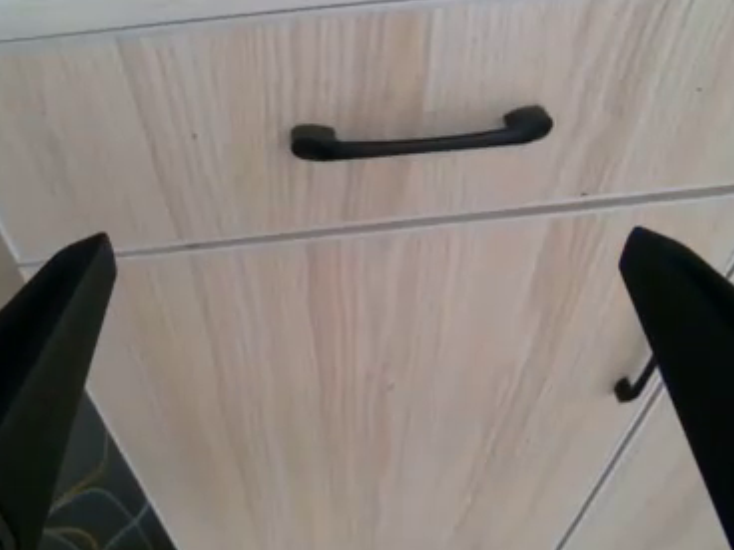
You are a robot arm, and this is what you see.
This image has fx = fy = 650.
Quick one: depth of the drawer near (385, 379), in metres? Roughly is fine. About 0.53 metres.
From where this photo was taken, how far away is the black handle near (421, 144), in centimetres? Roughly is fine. Looks like 35 centimetres.
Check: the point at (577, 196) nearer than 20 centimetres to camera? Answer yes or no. no
